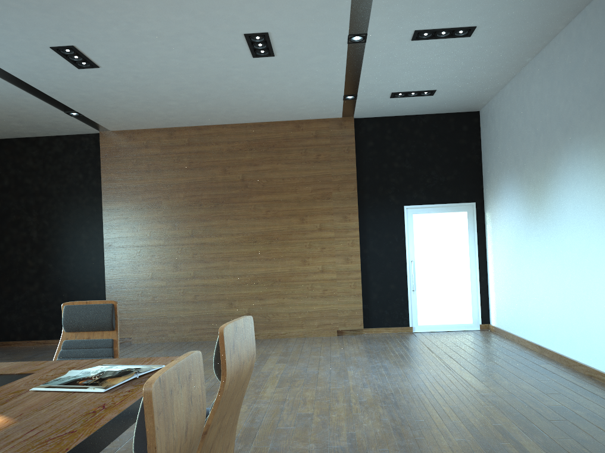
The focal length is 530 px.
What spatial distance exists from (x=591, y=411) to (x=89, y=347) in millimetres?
3907

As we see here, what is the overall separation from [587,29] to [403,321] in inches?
204

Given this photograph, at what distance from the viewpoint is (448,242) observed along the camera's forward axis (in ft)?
29.4

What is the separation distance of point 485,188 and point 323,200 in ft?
8.89

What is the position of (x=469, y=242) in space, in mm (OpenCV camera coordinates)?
(2830, 279, 8933)

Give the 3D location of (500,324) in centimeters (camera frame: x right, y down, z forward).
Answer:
(313, 156, 828)

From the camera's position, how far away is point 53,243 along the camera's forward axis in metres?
9.32

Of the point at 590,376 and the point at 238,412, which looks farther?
the point at 590,376

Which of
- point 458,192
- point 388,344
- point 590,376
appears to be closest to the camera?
point 590,376

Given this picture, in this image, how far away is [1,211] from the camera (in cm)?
941

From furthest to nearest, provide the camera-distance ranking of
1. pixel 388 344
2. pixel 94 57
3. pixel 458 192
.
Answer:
pixel 458 192
pixel 388 344
pixel 94 57

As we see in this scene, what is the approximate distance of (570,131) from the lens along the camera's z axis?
573 cm

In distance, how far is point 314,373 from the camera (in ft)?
20.0

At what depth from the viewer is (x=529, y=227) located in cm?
695

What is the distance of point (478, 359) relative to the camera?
6462 mm

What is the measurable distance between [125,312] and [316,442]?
6.17 m

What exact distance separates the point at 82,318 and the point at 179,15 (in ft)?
10.1

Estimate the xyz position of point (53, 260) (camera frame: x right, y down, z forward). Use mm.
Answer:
(-4404, 607, 9305)

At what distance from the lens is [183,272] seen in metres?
9.06

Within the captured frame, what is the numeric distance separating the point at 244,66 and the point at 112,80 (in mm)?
1726

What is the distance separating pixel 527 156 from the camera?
6947 mm

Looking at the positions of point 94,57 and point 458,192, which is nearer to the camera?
point 94,57

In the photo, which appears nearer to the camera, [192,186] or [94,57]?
[94,57]
